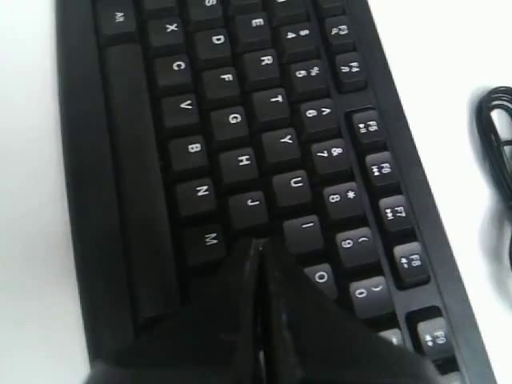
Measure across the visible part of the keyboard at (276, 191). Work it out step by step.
Actual size ≈ 14.9 cm
Edge pixels: (68, 191), (430, 191)
Apparent size = 430 − 68 = 362 px
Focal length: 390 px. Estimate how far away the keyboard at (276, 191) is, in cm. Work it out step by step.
Distance from the camera = focal length × actual size / apparent size = 390 × 14.9 / 362 = 16.1 cm
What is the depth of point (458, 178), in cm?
19.3
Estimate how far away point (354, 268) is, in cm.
15.3
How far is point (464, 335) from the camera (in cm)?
15.1
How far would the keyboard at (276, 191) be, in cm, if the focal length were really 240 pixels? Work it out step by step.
Distance from the camera = focal length × actual size / apparent size = 240 × 14.9 / 362 = 9.9 cm
